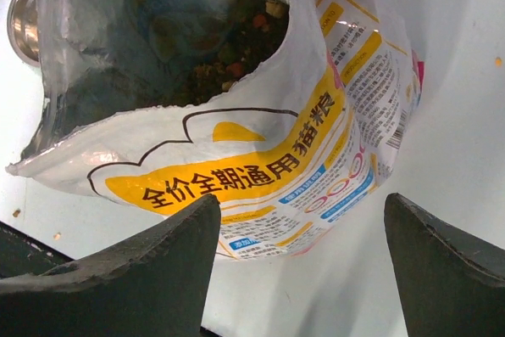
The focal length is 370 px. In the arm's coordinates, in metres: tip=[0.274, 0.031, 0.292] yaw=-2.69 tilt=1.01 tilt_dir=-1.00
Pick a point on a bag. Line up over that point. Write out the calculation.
Bag: pixel (285, 147)
Where the gripper would land: (328, 199)
Offset right in the image ≈ -0.009 m
Offset up in the image ≈ 0.024 m
Image right, in the arm's axes = (cos(yaw), sin(yaw)) = (cos(-2.69), sin(-2.69)) = (-0.900, -0.436)
Image up, in the arm's axes = (-sin(yaw), cos(yaw)) = (0.436, -0.900)
Move = offset right × image right + offset up × image up = -0.009 × (-0.900, -0.436) + 0.024 × (0.436, -0.900) = (0.019, -0.018) m
Goal = tip + move = (0.274, 0.031) + (0.019, -0.018) = (0.293, 0.013) m
Distance to move = √(0.019² + (-0.018)²) = 0.026 m
Lined up already (within 0.02 m)? 0.026 ≥ 0.02, so no
